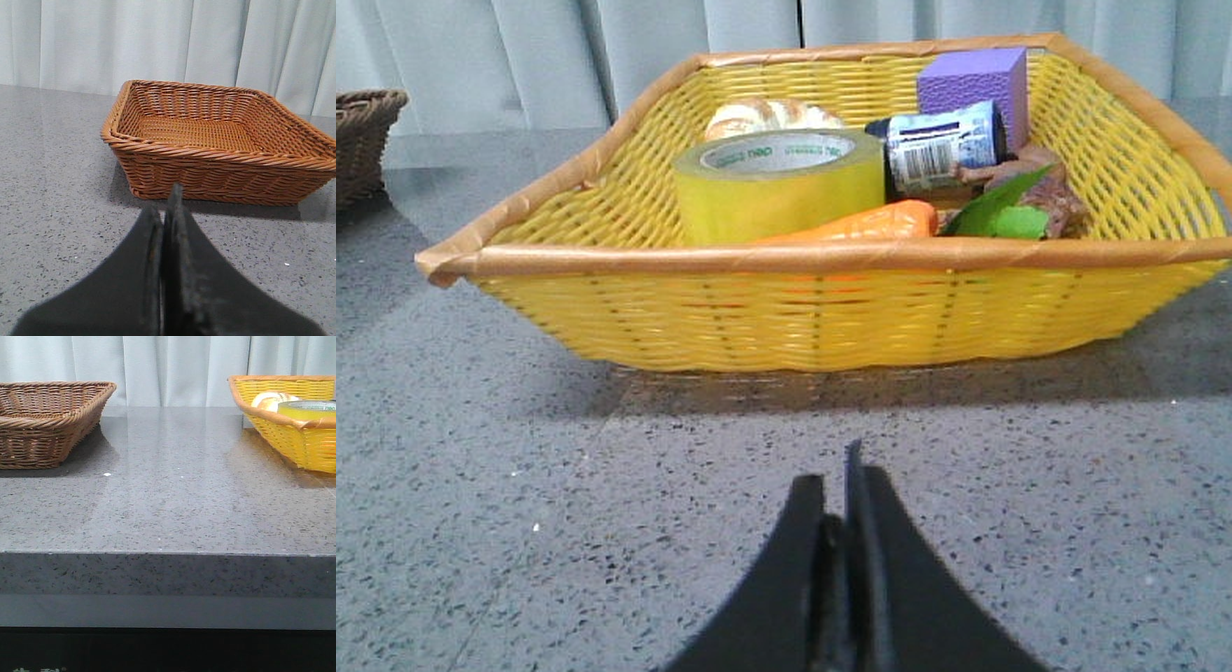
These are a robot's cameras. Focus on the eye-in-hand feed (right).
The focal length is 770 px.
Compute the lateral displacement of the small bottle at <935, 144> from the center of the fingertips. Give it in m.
Close to 0.055 m to the right.
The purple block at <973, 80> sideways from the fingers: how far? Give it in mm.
85 mm to the right, roughly.
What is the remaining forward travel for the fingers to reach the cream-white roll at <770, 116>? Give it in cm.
42.0 cm ahead.
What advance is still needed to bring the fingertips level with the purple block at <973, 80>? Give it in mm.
Approx. 404 mm.
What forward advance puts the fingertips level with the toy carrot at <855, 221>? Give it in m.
0.226 m in the pointing direction.
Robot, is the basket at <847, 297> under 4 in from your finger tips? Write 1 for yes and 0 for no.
0
